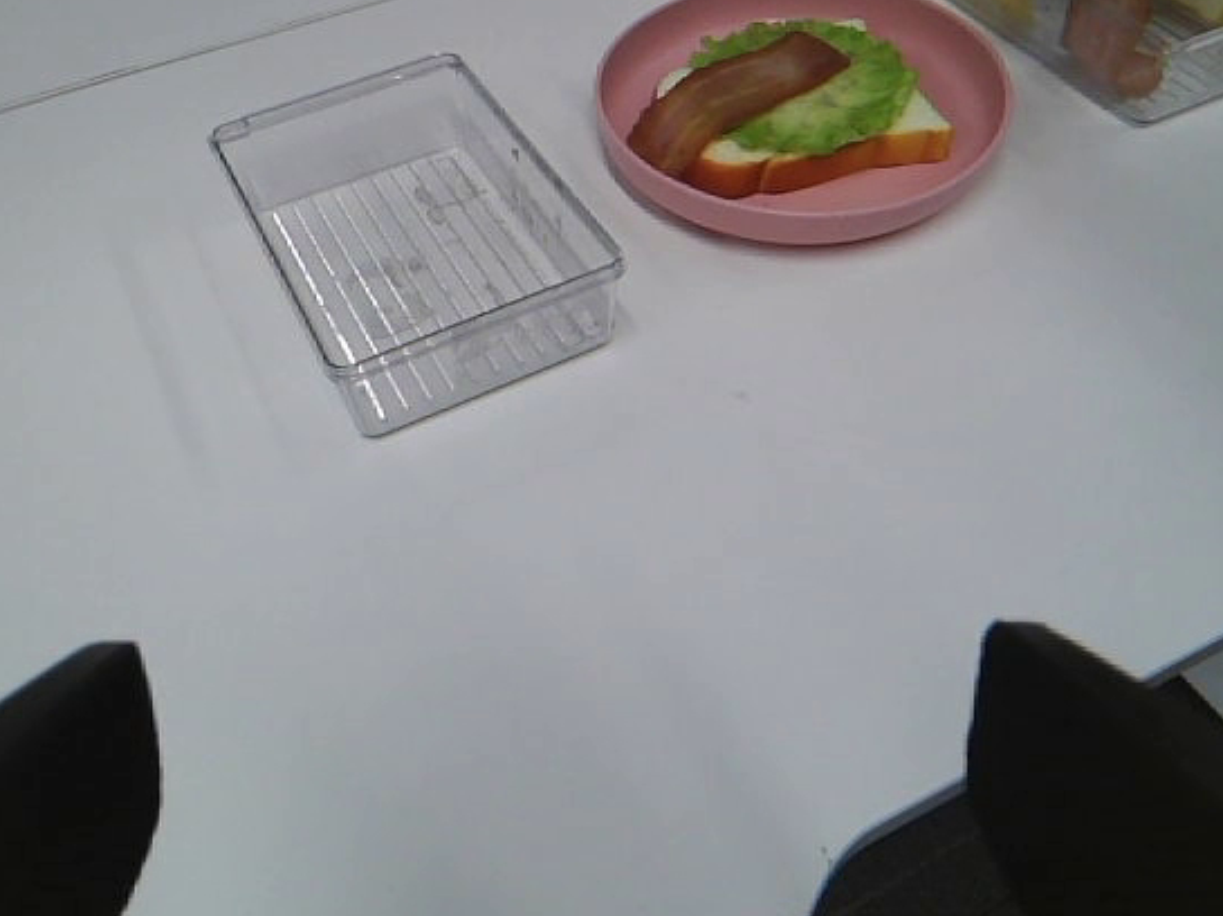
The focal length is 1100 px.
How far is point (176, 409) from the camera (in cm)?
48.8
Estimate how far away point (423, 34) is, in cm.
67.6
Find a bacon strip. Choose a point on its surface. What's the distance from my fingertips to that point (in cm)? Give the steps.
Where the fingertips would meet: pixel (556, 708), depth ~ 12.1 cm
Bacon strip: pixel (732, 90), depth ~ 55.8 cm
Ahead = object depth - fingertip depth = 55.8 - 12.1 = 43.7 cm
Right of the fingertips ~ 8.8 cm
Down from the fingertips ~ -19.6 cm
Total distance = sqrt(ahead**2 + right**2 + down**2) = sqrt(43.7**2 + 8.8**2 + (-19.6)**2) = 48.7 cm
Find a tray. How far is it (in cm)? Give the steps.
Pixel: (443, 266)
Edge pixels: (293, 294), (547, 165)
Apparent size = sqrt((547 - 293)**2 + (294 - 165)**2) = 285 px
Real size ~ 13.7 cm
Depth = focal length * real size / apparent size = 1100 * 13.7 / 285 = 52.9 cm
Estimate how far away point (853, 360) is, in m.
0.485
